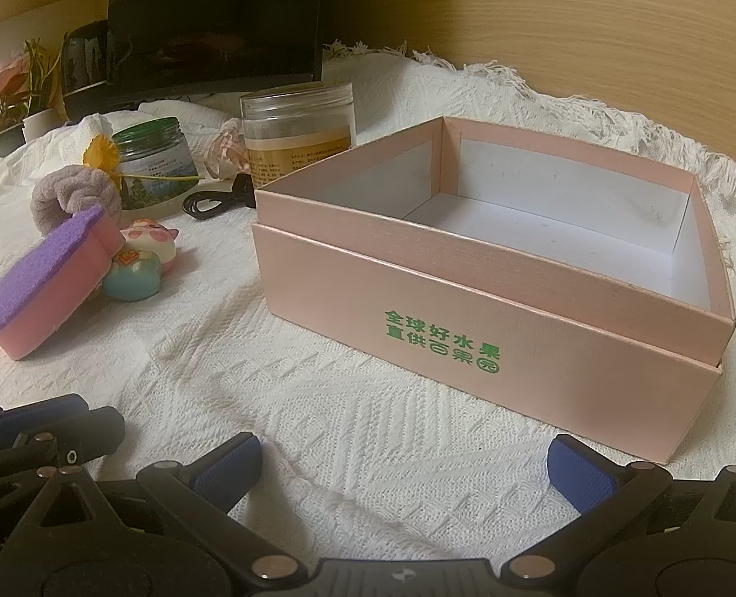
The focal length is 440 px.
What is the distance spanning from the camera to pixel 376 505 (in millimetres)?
129

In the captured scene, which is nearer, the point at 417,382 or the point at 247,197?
the point at 417,382

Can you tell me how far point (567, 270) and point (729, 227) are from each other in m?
0.264

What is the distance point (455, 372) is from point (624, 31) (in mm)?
336

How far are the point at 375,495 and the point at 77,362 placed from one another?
174mm

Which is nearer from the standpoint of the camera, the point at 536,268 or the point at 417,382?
the point at 536,268

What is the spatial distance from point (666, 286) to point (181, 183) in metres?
0.382

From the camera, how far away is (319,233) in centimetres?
17.2

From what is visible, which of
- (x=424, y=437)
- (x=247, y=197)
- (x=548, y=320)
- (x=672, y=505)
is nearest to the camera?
(x=672, y=505)

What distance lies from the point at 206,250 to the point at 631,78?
14.53 inches

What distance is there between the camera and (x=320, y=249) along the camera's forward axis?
0.172 meters

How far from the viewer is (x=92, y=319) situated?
22.7 cm

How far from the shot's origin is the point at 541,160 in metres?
0.285

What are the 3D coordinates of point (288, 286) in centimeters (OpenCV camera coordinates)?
(-3.7, -0.6, 19.9)

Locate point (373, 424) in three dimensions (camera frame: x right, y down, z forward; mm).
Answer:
(2, 47, 158)

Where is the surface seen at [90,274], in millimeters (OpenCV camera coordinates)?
(-156, -17, 208)

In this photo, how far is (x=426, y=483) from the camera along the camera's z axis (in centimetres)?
13.5

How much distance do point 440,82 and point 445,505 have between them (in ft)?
1.182

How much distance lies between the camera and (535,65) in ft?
1.149

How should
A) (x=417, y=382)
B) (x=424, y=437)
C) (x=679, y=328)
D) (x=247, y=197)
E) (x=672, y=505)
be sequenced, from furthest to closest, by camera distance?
1. (x=247, y=197)
2. (x=417, y=382)
3. (x=424, y=437)
4. (x=679, y=328)
5. (x=672, y=505)

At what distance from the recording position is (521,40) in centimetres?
34.7

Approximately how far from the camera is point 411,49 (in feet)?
1.427

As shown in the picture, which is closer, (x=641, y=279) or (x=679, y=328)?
(x=679, y=328)
